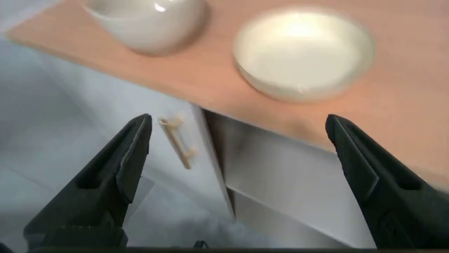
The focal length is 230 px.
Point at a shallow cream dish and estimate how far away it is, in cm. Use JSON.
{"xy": [302, 48], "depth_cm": 28.1}
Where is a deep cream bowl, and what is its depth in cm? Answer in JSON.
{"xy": [146, 20], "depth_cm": 25.4}
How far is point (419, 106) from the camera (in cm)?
20.7
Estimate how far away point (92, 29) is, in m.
0.416
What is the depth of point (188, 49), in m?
0.325
